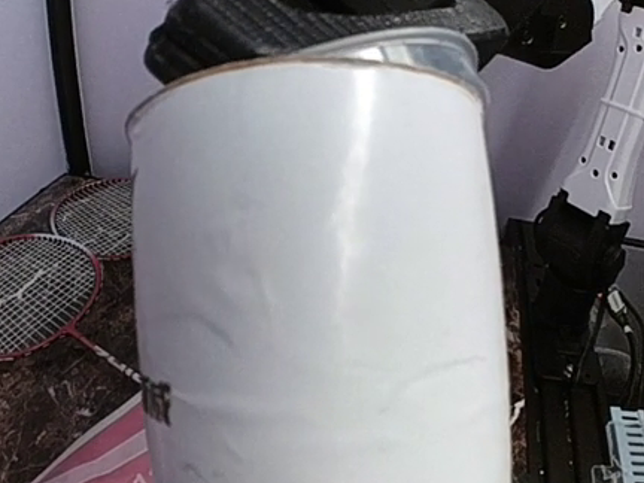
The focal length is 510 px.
| the spot at [24, 131] distance from viewpoint (centimeters) | 70.3 |
| sensor-to-spot at [85, 51] distance (centimeters) | 74.9 |
| camera-nearest of the spot at [486, 392] and the spot at [549, 240] | spot at [486, 392] |
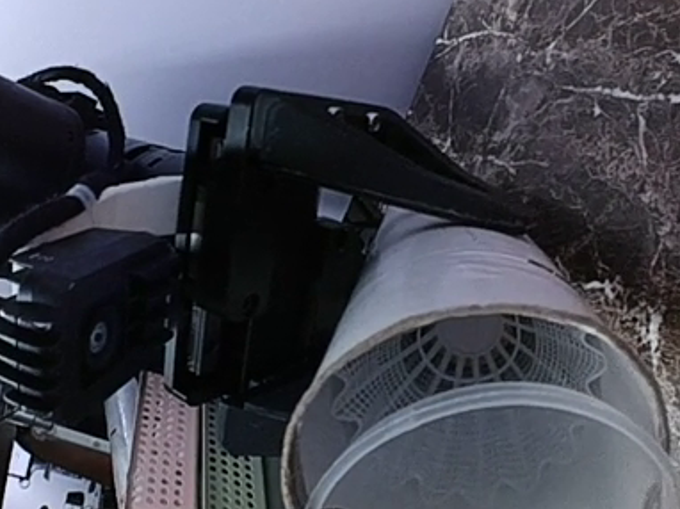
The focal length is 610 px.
| the spot at [248, 205] distance from viewpoint (centimeters) | 17.7 |
| sensor-to-spot at [458, 200] distance (centimeters) | 15.6 |
| camera-nearest of the spot at [355, 24] and the spot at [45, 351] | spot at [45, 351] |
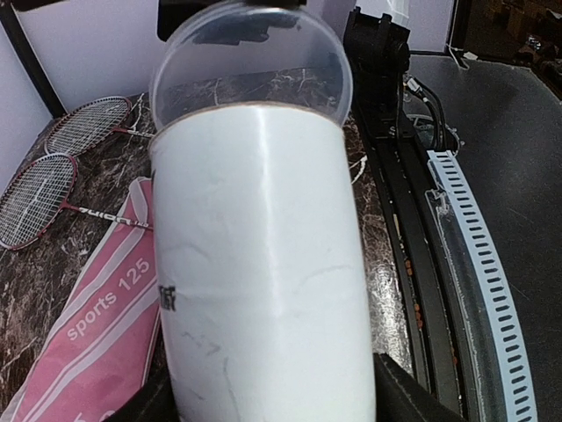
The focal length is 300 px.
| the spot at [315, 46] distance from viewpoint (centimeters) | 7.3 |
| sensor-to-spot at [205, 398] distance (centimeters) | 5.5 |
| camera-nearest of the spot at [287, 277] and the spot at [418, 254] | spot at [287, 277] |
